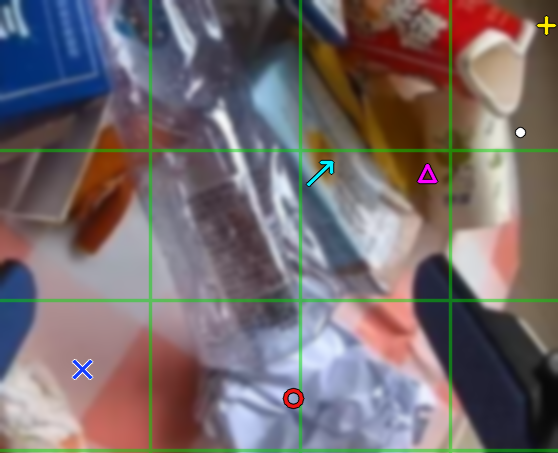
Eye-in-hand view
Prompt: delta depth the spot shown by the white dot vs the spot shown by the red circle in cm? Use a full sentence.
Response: Depth-wise, the spot shown by the white dot exceeds the spot shown by the red circle by 78.4 cm.

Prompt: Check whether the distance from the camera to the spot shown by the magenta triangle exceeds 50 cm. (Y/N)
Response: N.

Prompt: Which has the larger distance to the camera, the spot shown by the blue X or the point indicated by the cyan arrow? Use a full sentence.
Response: From the camera's viewpoint, the farther of the spot shown by the blue X and the point indicated by the cyan arrow is the point indicated by the cyan arrow.

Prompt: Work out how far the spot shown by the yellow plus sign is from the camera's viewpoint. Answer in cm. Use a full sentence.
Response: Relative to the camera, the spot shown by the yellow plus sign sits at a depth of 108.6 cm.

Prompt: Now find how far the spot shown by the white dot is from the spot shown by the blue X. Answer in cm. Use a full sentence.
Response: The vector from the spot shown by the blue X to the spot shown by the white dot has a length of 101.9 cm.

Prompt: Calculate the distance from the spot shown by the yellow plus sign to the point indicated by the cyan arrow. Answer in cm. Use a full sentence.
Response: The distance from the spot shown by the yellow plus sign to the point indicated by the cyan arrow is 120.7 cm.

